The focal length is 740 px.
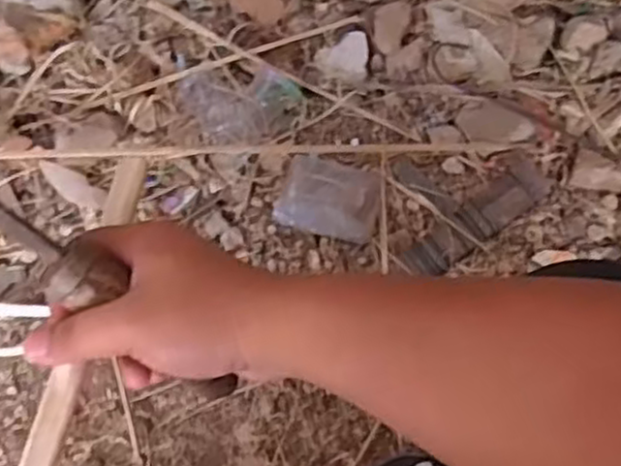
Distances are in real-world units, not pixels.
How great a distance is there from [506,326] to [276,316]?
106 mm

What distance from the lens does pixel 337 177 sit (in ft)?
2.872

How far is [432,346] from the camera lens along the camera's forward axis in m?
0.321

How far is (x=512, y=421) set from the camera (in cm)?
30.3

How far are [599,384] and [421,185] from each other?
2.034 ft

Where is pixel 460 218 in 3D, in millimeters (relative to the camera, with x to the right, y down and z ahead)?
(176, -17, 859)

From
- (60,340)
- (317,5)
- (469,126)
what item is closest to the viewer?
(60,340)

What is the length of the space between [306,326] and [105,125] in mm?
679

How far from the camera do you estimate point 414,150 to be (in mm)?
911

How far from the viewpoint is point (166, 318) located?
35.2cm

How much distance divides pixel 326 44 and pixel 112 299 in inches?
26.76

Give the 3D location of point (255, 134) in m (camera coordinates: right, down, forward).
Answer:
(-0.068, -0.122, 0.912)

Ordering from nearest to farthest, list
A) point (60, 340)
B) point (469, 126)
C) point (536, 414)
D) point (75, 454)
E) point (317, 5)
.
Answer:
point (536, 414) → point (60, 340) → point (75, 454) → point (469, 126) → point (317, 5)

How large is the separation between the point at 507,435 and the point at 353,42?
0.747 meters

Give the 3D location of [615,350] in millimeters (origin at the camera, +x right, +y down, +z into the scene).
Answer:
(118, 45, 283)

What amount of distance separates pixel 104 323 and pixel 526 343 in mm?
195

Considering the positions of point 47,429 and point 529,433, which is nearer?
point 529,433

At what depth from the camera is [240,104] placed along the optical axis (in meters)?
0.932

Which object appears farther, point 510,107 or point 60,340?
point 510,107

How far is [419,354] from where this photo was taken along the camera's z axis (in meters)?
0.323

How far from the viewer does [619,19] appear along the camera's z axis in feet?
3.037

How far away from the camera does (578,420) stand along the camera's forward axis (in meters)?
0.287

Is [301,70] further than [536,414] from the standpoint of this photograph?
Yes
